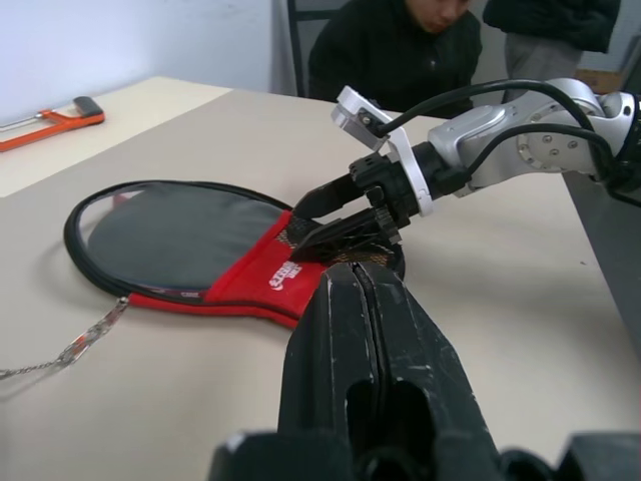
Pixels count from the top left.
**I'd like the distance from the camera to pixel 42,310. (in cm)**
about 29.4 cm

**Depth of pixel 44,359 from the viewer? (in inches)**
about 10.2 in

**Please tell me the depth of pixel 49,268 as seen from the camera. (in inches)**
about 13.1 in

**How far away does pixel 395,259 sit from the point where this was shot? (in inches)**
about 13.0 in

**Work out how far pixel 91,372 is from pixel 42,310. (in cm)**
about 8.1 cm

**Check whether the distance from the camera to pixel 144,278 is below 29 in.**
yes

